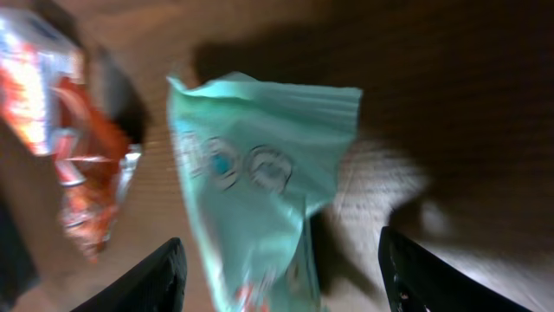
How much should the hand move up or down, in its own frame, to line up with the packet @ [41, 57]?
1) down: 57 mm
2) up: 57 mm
2
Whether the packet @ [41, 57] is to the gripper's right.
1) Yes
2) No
2
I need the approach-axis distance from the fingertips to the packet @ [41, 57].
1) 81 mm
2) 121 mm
1
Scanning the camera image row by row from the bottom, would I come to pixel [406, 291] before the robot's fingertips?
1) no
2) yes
2
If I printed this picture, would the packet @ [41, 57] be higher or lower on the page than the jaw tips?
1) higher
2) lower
1
